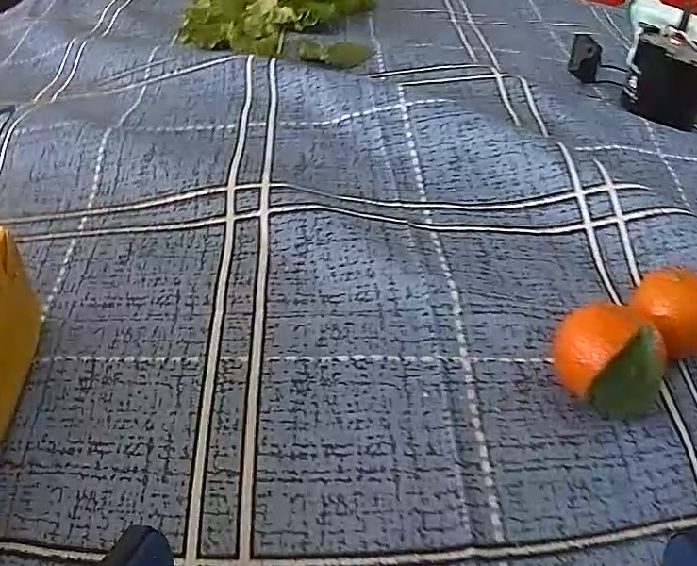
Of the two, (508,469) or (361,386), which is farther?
(361,386)

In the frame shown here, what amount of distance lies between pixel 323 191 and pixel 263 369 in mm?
95

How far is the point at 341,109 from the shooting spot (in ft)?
0.98

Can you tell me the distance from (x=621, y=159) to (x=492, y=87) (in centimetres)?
9.5

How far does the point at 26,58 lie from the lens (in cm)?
39.8

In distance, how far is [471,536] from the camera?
0.473 ft

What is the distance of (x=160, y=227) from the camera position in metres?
0.24

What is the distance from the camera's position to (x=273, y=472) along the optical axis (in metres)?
0.16

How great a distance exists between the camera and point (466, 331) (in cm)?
20.0

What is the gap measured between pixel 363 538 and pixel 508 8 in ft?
1.64

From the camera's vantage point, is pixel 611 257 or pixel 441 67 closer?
pixel 611 257

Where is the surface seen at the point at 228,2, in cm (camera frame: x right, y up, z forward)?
(-10.2, 23.0, 42.8)

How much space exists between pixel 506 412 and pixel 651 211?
0.409 ft

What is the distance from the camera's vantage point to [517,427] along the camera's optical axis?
0.17 meters

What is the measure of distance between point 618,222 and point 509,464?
0.13 m

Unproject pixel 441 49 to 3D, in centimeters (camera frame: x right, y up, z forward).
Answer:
(6.5, 17.6, 40.6)

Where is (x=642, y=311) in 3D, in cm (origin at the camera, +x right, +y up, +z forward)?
(10.5, -0.8, 18.9)

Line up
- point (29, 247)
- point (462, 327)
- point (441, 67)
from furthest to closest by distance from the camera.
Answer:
point (441, 67), point (29, 247), point (462, 327)

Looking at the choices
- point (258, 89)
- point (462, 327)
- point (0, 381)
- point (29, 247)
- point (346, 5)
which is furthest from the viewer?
point (346, 5)

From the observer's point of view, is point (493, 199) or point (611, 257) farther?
point (493, 199)

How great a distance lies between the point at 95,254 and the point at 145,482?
0.363ft

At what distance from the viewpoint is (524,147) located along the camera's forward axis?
0.26 metres

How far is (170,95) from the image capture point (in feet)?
1.09
